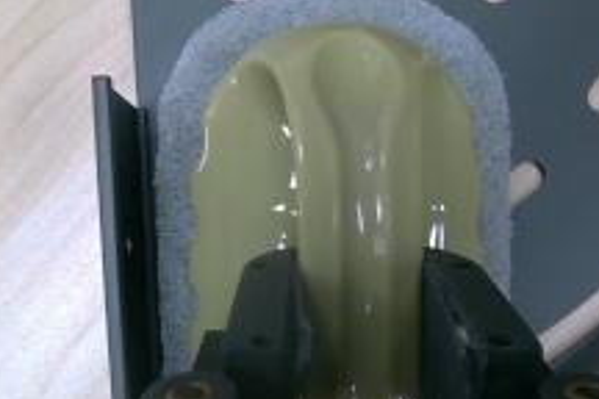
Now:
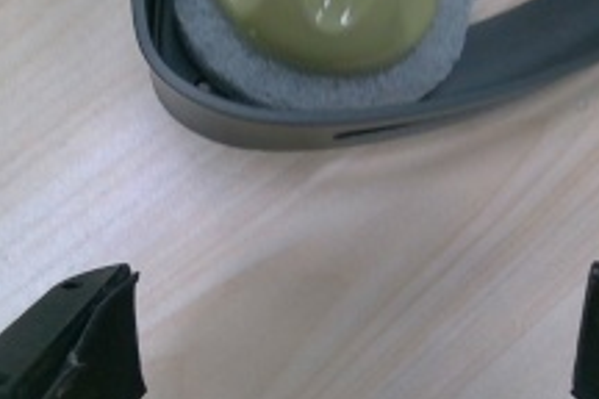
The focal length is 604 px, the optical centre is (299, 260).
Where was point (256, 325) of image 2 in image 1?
out of view
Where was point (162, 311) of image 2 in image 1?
out of view
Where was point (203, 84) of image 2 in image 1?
out of view
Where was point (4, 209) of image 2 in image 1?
out of view
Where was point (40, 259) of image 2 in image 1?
out of view
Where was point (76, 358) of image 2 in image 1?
on the gripper
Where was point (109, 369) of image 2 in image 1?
on the gripper
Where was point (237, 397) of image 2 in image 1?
out of view
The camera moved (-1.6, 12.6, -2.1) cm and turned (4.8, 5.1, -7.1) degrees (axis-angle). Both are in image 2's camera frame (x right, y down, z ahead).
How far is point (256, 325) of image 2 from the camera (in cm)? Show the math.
In image 1: out of view, so can't triangulate
Estimated depth ≈ 17.7 cm
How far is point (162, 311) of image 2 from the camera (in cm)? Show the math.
In image 1: out of view, so can't triangulate
Estimated depth ≈ 17.3 cm
